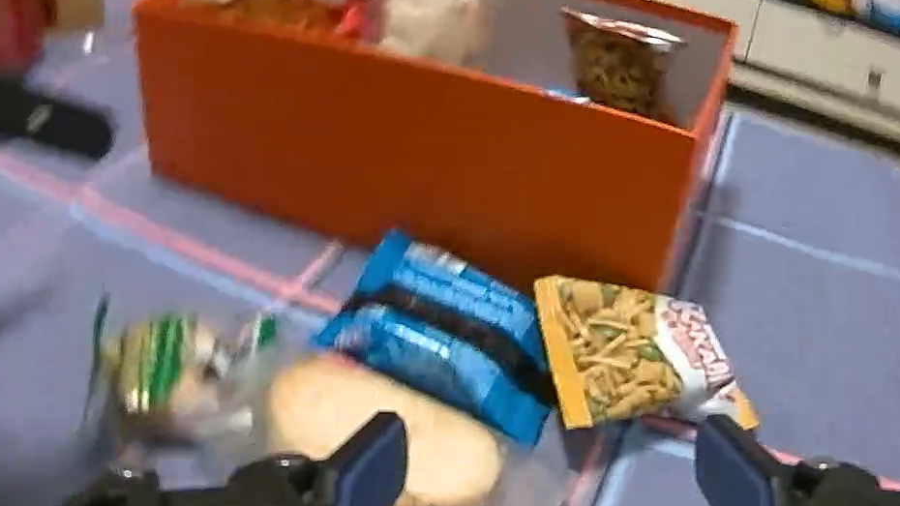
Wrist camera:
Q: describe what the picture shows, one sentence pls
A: An orange open box with snack packets in it sits on a bluish checked cloth, with a blue packet, a yellow-edged snack bag, a green-striped packet and a pale bread-like item in front of it, and dark gripper fingers at the bottom edge.
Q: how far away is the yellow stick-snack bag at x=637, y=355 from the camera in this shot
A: 27.2 cm
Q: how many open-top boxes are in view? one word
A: One
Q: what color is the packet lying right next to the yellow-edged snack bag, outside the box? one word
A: Blue
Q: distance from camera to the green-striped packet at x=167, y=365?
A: 22.9 cm
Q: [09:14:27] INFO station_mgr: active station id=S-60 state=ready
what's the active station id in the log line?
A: Station S-60
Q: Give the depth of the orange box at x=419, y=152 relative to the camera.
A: 29.6 cm
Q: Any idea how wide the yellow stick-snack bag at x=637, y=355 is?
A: 7.2 cm
